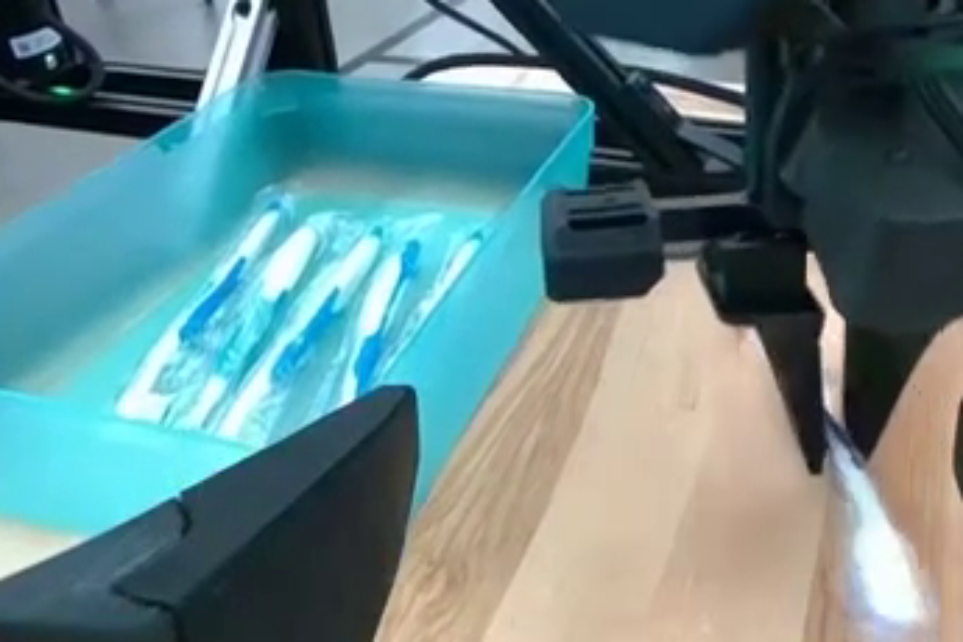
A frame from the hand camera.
how far left-right is the toothbrush seen at (322, 300) relative to the hand
Use mm. Reply in plain English. Answer: Centering the tool tip on the toothbrush seen at (322, 300) calls for a sideways translation of 132 millimeters to the left.
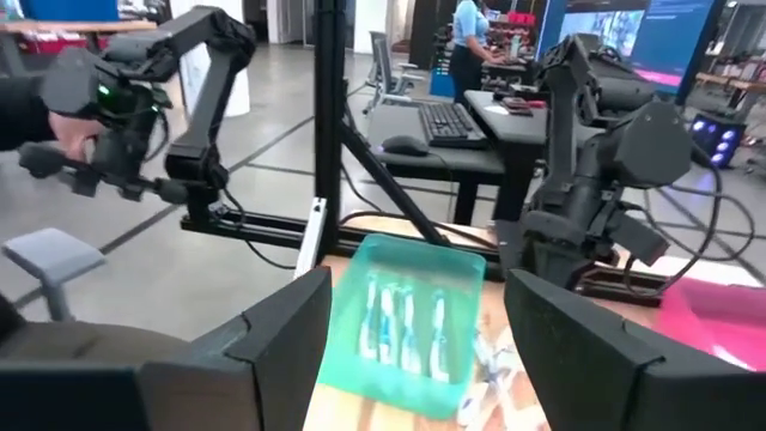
how far left-right is the toothbrush seen at (439, 352) relative to the hand
Use mm. Reply in plain English. Answer: Centering the tool tip on the toothbrush seen at (439, 352) calls for a sideways translation of 61 millimeters to the right.
